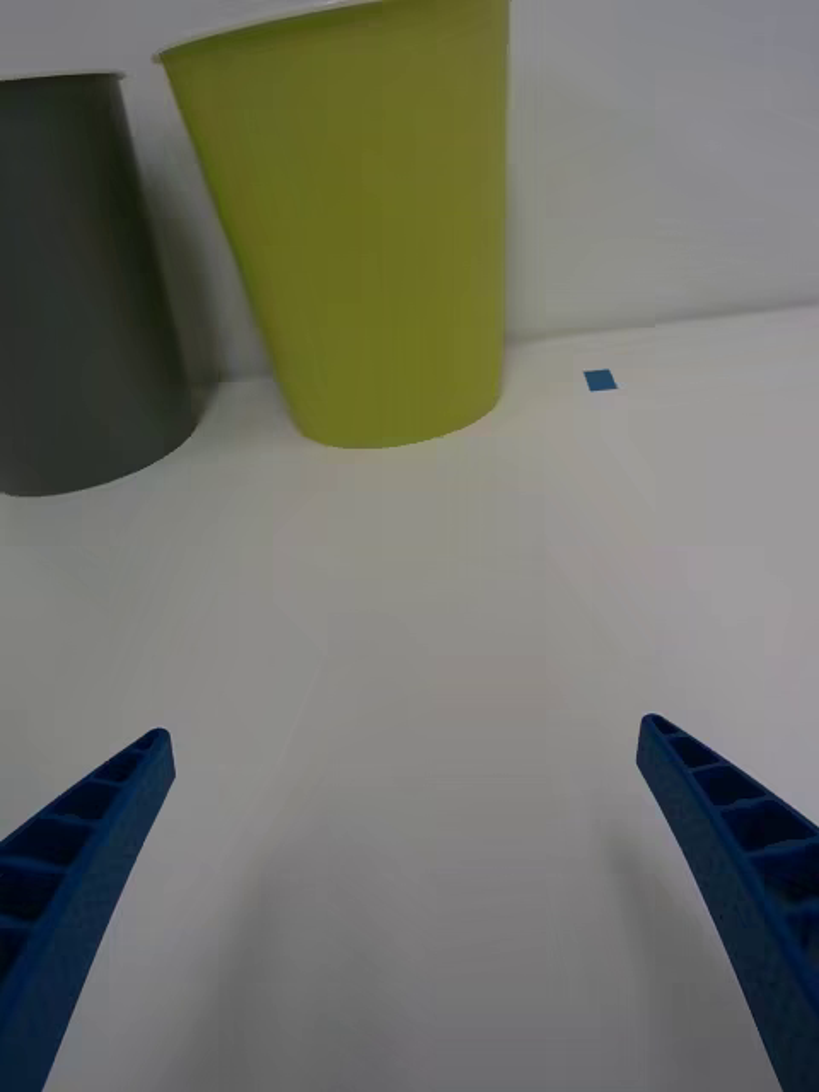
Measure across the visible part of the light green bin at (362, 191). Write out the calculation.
Actual size: about 16.8 cm
Edges: (222, 223), (504, 223)
Apparent size = 504 - 222 = 282 px
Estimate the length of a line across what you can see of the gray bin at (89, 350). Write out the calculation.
Actual size: about 24.1 cm
Edges: (97, 74), (97, 483)
Apparent size = 483 - 74 = 409 px
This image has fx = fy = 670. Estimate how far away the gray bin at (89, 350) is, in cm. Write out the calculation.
Distance from the camera = focal length * actual size / apparent size = 670 * 24.1 / 409 = 39.5 cm
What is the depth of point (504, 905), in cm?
19.0
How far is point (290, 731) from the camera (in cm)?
25.5
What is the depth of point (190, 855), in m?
0.217
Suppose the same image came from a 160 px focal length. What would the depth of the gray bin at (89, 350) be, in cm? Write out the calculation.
Distance from the camera = focal length * actual size / apparent size = 160 * 24.1 / 409 = 9.4 cm
